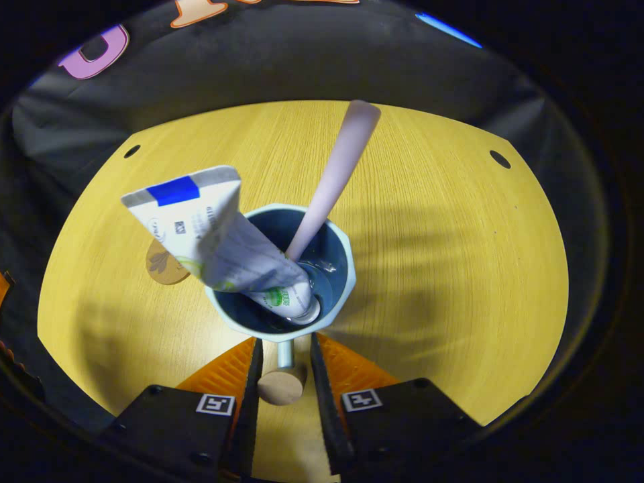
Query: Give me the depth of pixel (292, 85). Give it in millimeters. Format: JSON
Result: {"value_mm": 335}
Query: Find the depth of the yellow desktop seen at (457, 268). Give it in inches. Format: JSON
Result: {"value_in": 7.6}
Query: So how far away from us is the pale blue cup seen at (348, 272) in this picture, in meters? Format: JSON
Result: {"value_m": 0.099}
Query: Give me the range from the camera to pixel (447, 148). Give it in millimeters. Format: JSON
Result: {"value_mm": 291}
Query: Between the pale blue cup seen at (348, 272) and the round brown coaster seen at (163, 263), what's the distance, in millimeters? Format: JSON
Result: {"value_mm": 215}
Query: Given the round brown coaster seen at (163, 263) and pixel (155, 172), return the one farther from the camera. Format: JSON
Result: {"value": "pixel (155, 172)"}
